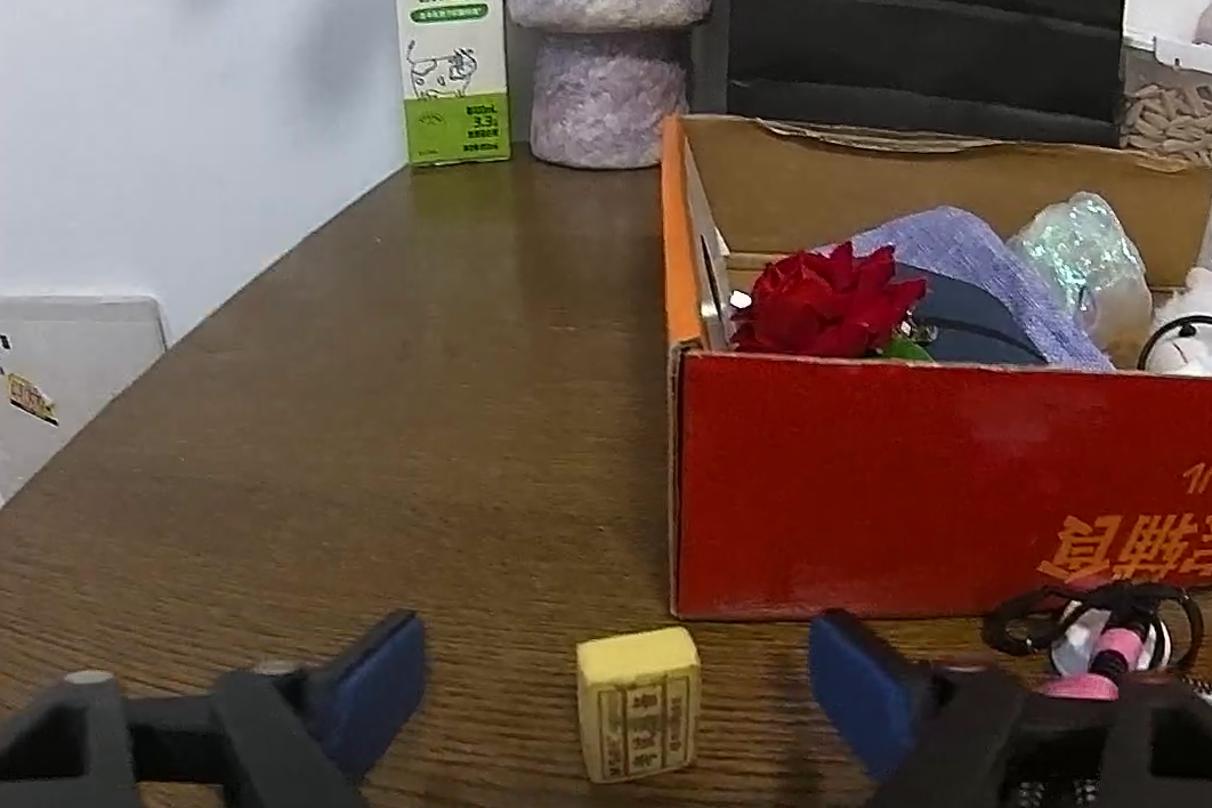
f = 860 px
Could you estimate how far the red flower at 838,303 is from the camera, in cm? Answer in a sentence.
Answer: The red flower at 838,303 lies at roughly 21.3 centimeters from the camera.
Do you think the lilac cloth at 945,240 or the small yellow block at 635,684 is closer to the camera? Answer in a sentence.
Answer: Of the lilac cloth at 945,240 and the small yellow block at 635,684, nearest the camera position is the small yellow block.
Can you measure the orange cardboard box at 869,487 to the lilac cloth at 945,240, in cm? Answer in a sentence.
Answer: A straight line from the orange cardboard box at 869,487 to the lilac cloth at 945,240 would be 20.3 centimeters long.
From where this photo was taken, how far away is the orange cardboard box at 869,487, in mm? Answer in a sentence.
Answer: Along the camera's viewing axis, the orange cardboard box at 869,487 is 170 millimeters out.
